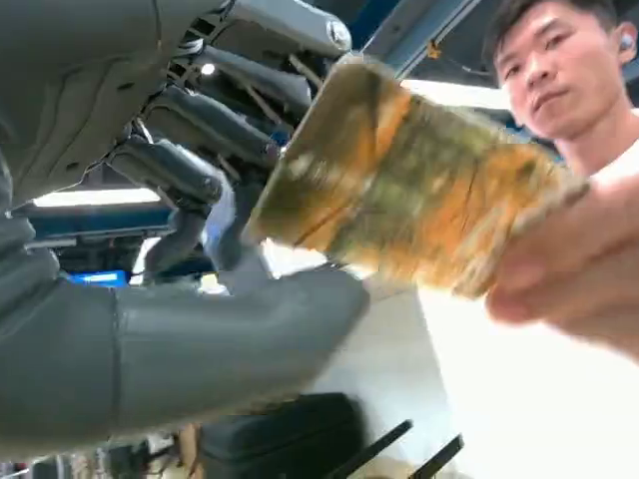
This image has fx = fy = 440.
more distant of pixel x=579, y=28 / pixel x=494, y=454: pixel x=579, y=28
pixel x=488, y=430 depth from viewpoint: 0.28 meters
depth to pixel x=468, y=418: 0.28 meters
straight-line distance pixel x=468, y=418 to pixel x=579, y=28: 0.46 meters
